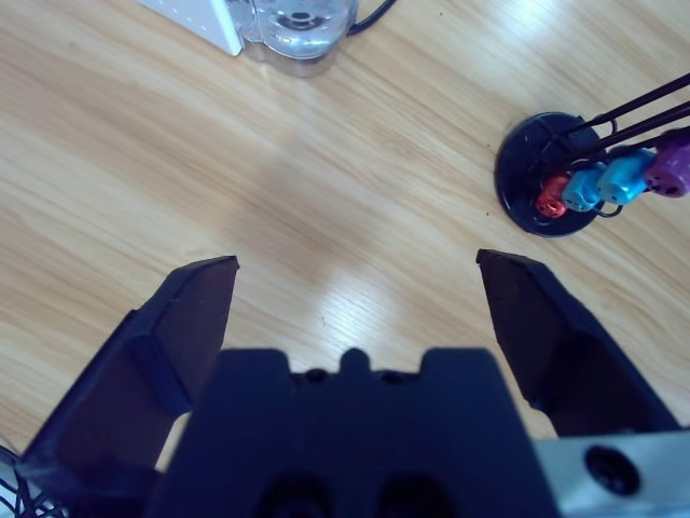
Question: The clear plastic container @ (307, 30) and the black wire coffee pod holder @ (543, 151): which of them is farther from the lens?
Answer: the black wire coffee pod holder

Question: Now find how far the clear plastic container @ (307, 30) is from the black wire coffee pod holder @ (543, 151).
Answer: 0.215 meters

